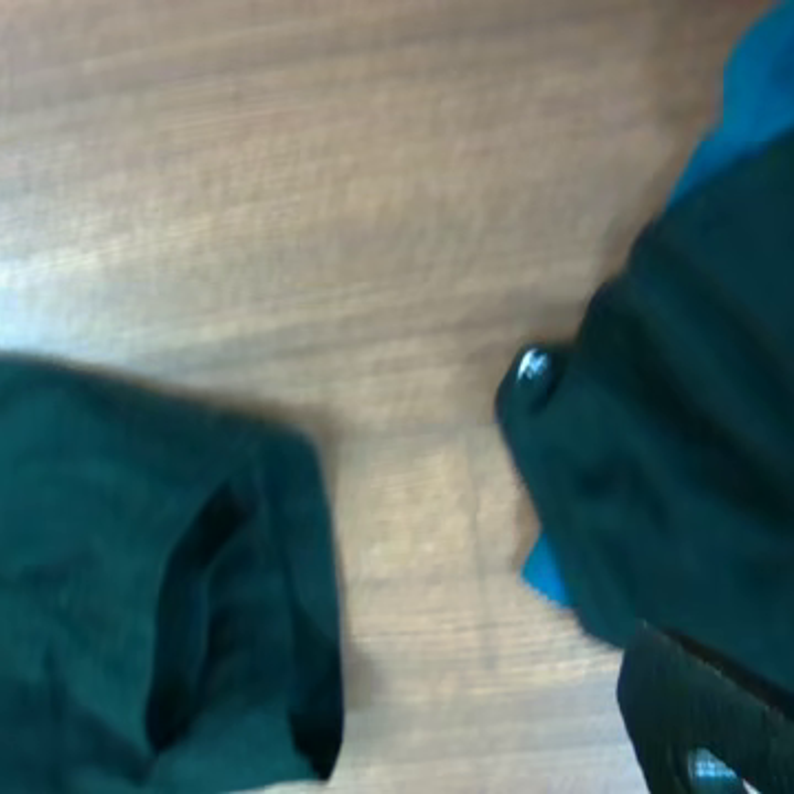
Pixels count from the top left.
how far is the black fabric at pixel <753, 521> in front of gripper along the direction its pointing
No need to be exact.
~14 centimetres
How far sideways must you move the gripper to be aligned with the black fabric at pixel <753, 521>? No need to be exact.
16 centimetres to the right
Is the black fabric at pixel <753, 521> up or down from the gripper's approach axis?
down
